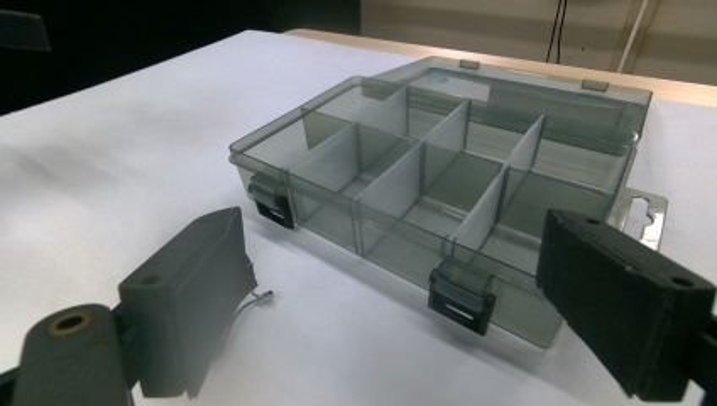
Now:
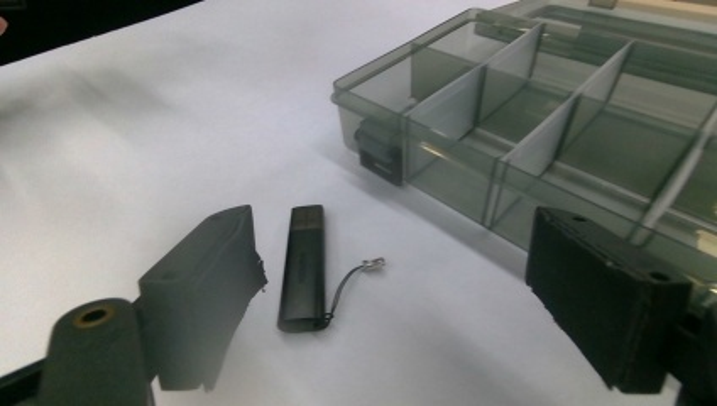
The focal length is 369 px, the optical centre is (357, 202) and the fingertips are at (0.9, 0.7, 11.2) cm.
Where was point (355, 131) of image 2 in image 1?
[249, 185]
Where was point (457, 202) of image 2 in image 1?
[338, 238]
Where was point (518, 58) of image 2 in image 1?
[390, 115]
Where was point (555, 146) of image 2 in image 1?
[417, 184]
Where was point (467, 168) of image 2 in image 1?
[333, 208]
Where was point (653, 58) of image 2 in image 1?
[488, 111]
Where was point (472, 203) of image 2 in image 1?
[347, 237]
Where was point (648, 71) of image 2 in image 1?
[486, 120]
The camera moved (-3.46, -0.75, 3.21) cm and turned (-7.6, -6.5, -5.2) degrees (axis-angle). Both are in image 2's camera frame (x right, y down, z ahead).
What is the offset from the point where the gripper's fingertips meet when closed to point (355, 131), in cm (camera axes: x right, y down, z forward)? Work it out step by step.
Same point in image 1: (249, 185)
Lens distortion: small
With the camera's turn undone = (249, 185) rotated by (7.6, 6.5, 5.2) degrees = (296, 129)
Disparity in x = 296 - 355 = -59 px
Pixels from centre = 296 - 357 = -61 px
Depth = (focal length * move right - pixels from centre * move ahead) / disparity = (369 * (-3.46) - (-61) * 3.21) / (-59) = (-1276.74 - (-195.81)) / (-59) = -1080.93 / (-59) = 18.3 cm
Right of the camera = (x - centre x) * depth / focal length = (355 - 357) * 18.3 / 369 = -0.1 cm
Down from the camera = (y - centre y) * depth / focal length = (131 - 202) * 18.3 / 369 = -3.5 cm
From the fingertips = (right, down, depth) - fingertips = (-0.1, -3.5, 18.3) - (0.9, 0.7, 11.2) = (-1.0, -4.2, 7.1) cm
Between the fingers? no
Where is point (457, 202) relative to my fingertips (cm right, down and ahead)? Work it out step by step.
Same point in image 1: (338, 238)
Lens distortion: small
With the camera's turn undone = (338, 238) rotated by (7.6, 6.5, 5.2) degrees = (379, 189)
Disparity in x = 379 - 457 = -78 px
Pixels from centre = 379 - 357 = 22 px
Depth = (focal length * move right - pixels from centre * move ahead) / disparity = (369 * (-3.46) - 22 * 3.21) / (-78) = (-1276.74 - 70.62) / (-78) = -1347.36 / (-78) = 17.3 cm
Right of the camera = (x - centre x) * depth / focal length = (457 - 357) * 17.3 / 369 = 4.7 cm
Down from the camera = (y - centre y) * depth / focal length = (202 - 202) * 17.3 / 369 = 0.0 cm
From the fingertips = (right, down, depth) - fingertips = (4.7, 0.0, 17.3) - (0.9, 0.7, 11.2) = (3.8, -0.7, 6.1) cm
Between the fingers? no
